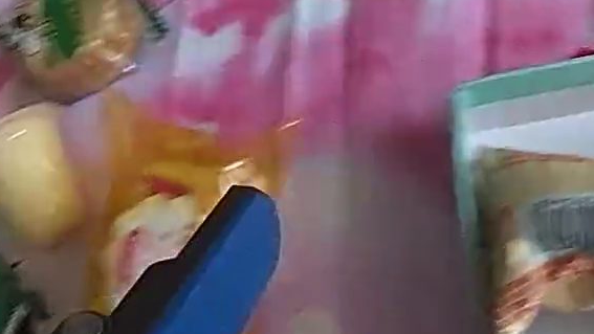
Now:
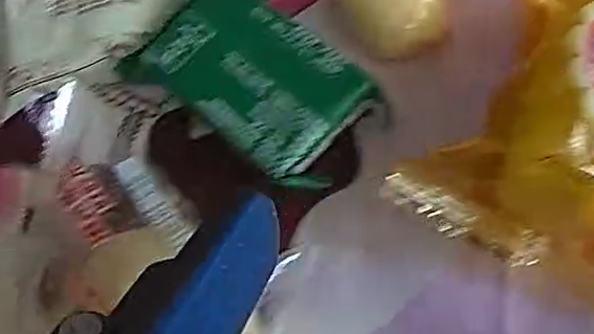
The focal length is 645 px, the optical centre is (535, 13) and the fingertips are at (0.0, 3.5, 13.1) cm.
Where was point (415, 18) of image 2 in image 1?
[47, 213]
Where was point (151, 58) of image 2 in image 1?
out of view
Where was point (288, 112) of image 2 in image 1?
out of view
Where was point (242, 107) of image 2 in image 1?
out of view
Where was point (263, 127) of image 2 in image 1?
out of view
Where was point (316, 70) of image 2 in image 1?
out of view
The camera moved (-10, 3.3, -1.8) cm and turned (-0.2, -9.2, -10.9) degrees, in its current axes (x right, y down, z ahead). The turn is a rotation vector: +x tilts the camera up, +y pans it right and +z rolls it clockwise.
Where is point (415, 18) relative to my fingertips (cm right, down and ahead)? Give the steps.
Same point in image 1: (47, 213)
Lens distortion: too large to triangulate
Depth by eye ≈ 19.3 cm
Right of the camera = (x - centre x) * depth / focal length = (415 - 535) * 19.3 / 645 = -3.6 cm
Down from the camera = (y - centre y) * depth / focal length = (18 - 13) * 19.3 / 645 = 0.1 cm
Offset = (right, down, depth) - fingertips = (-3.6, 0.1, 19.3) - (0.0, 3.5, 13.1) = (-3.6, -3.4, 6.2) cm
Would closing now pinch that exact spot? no
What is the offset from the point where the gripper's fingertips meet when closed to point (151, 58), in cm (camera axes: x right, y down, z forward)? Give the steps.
Same point in image 1: out of view, so can't triangulate
Depth by eye ≈ 16.9 cm
Right of the camera ≈ -11.6 cm
Down from the camera ≈ 1.3 cm
Offset = (right, down, depth) - fingertips = (-11.6, 1.3, 16.9) - (0.0, 3.5, 13.1) = (-11.6, -2.2, 3.8) cm
Would closing now pinch that exact spot? no
